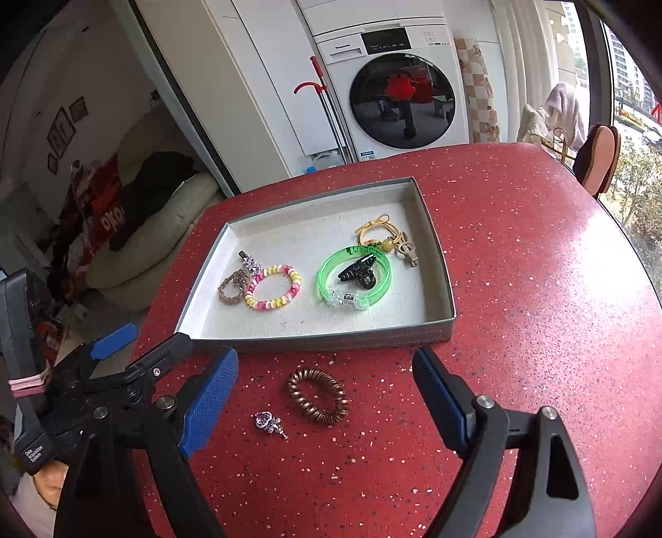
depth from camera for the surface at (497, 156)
32.5 centimetres
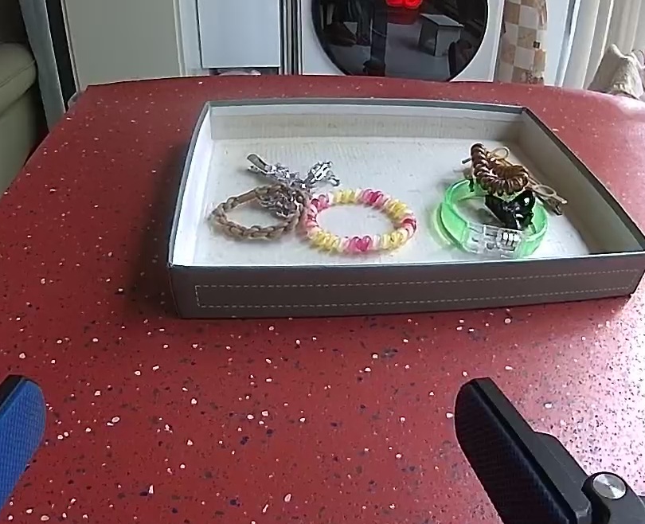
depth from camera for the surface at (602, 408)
21.8 centimetres
